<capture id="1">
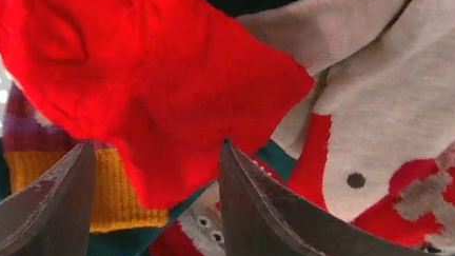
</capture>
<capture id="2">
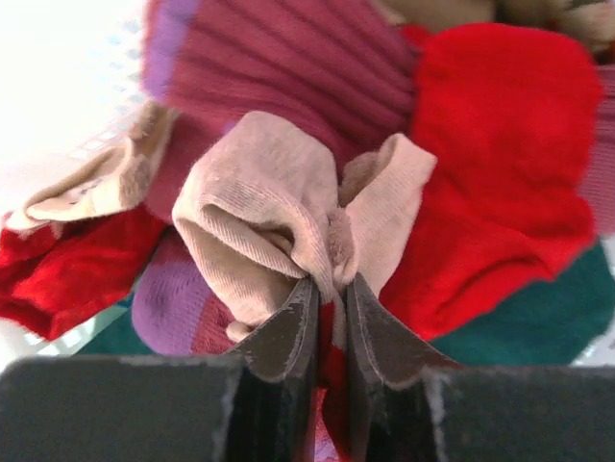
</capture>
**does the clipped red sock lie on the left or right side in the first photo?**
left

